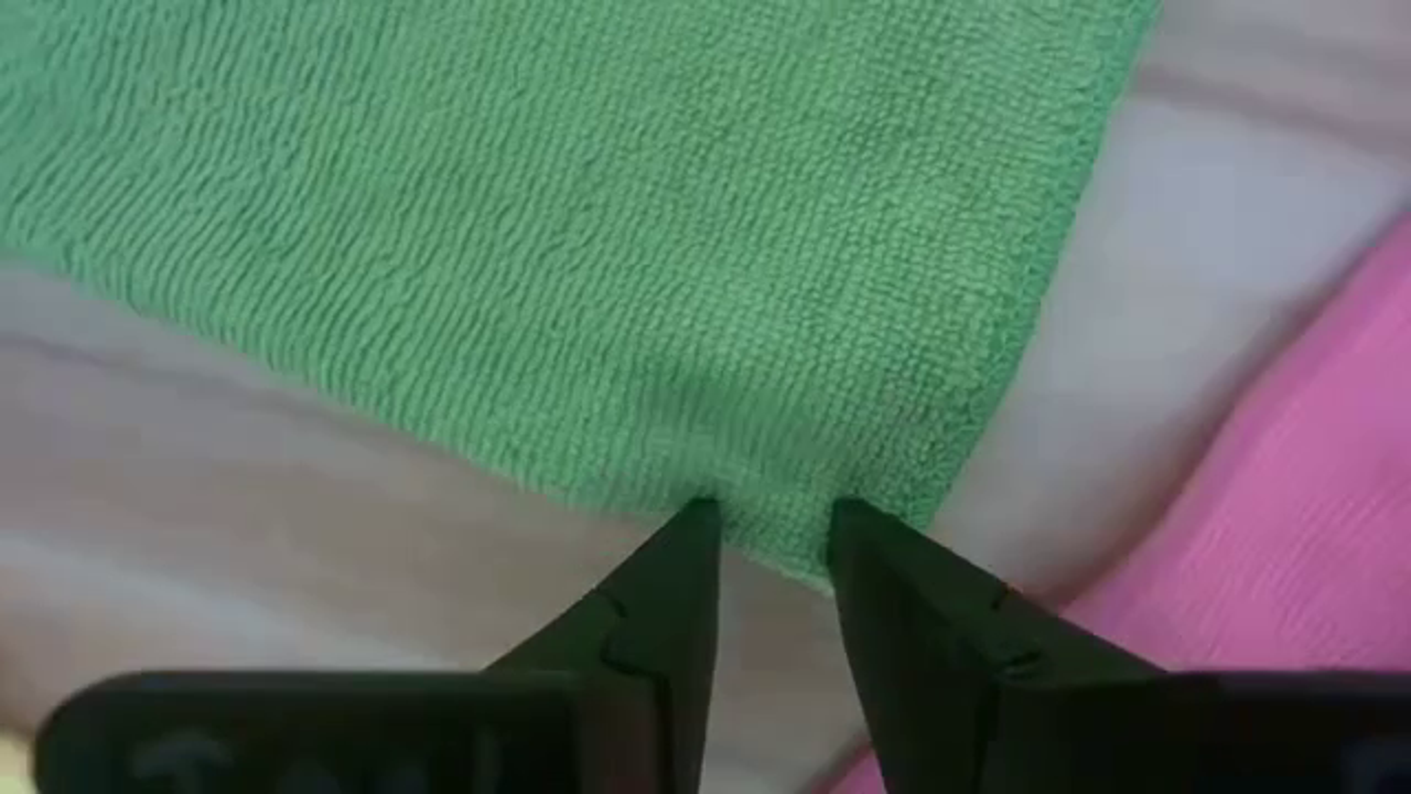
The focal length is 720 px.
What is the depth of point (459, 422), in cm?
11.1
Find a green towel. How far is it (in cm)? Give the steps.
Pixel: (640, 239)
Opposite edges: (95, 291), (1041, 291)
Size in pixels = 1041 - 95 = 946 px
Actual size ~ 14.7 cm
Distance from the camera = focal length * actual size / size in pixels = 720 * 14.7 / 946 = 11.2 cm
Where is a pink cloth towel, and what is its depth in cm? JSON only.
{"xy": [1262, 583], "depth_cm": 10.2}
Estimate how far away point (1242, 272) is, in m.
0.105
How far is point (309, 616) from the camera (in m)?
0.118
